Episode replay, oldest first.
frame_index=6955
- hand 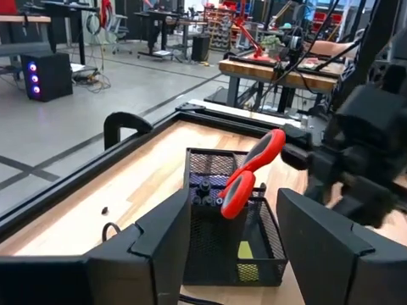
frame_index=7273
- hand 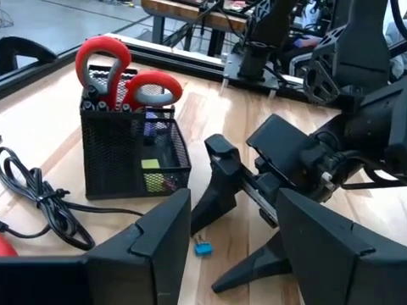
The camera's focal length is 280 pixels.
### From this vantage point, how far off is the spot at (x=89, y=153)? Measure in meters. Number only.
0.246

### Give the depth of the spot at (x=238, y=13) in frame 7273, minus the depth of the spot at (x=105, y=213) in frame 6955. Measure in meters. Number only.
1.133

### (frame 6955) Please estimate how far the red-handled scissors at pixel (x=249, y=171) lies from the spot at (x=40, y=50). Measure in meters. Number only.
3.810

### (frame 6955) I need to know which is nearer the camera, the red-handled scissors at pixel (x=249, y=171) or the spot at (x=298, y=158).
red-handled scissors at pixel (x=249, y=171)

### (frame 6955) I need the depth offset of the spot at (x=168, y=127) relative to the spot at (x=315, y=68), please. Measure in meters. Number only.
-0.855

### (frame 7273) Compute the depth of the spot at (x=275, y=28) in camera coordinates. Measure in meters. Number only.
0.534

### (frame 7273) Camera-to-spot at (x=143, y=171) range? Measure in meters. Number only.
0.274

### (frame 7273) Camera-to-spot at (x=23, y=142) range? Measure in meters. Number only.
0.330

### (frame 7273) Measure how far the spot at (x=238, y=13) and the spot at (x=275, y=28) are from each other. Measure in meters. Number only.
1.087

